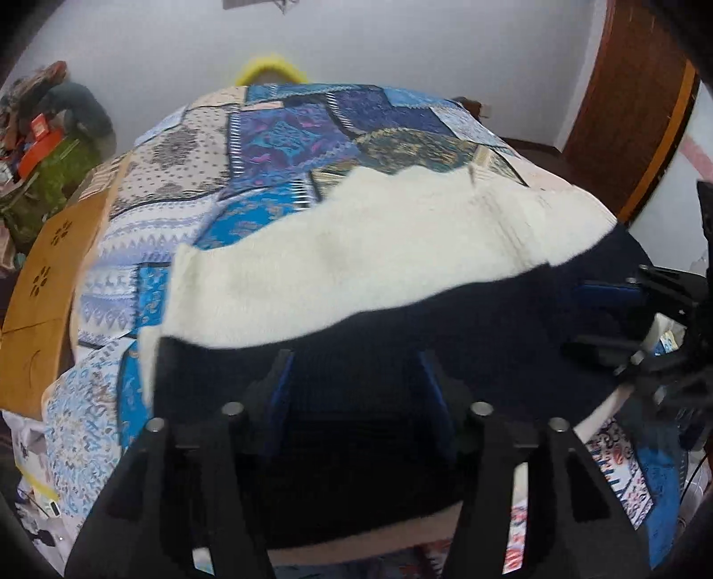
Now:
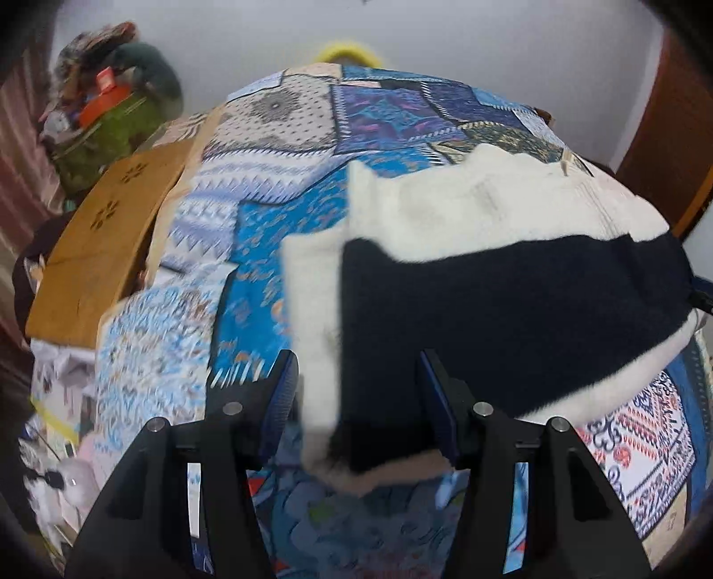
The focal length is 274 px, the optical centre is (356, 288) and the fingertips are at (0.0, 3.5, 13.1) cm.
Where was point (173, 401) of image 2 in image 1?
[101, 472]
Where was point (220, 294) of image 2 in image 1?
[117, 375]
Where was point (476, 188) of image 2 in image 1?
[319, 241]
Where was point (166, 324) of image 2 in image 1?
[83, 407]
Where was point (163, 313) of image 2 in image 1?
[80, 396]
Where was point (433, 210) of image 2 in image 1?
[262, 280]
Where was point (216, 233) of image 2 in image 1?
[119, 302]
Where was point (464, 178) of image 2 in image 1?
[311, 227]
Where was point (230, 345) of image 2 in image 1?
[128, 425]
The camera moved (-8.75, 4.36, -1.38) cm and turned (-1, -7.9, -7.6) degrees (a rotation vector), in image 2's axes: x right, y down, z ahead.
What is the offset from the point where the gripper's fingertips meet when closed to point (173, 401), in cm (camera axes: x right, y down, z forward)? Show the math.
Match in image 1: (101, 472)
Lens distortion: too large to triangulate
Estimated depth ≈ 16.1 cm
Right of the camera ≈ -14.0 cm
Down from the camera ≈ 8.6 cm
From the fingertips = (right, down, depth) - fingertips = (-14.0, 8.6, 16.1) - (0.0, 3.5, 13.1) = (-14.0, 5.1, 3.0) cm
Is that point where the fingertips would close? no
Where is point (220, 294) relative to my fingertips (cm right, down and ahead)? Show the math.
Match in image 1: (117, 375)
Lens distortion: too large to triangulate
Estimated depth ≈ 21.3 cm
Right of the camera ≈ -11.6 cm
Down from the camera ≈ 0.5 cm
From the fingertips = (right, down, depth) - fingertips = (-11.6, 0.5, 21.3) - (0.0, 3.5, 13.1) = (-11.6, -3.0, 8.2) cm
Is that point where the fingertips would close? no
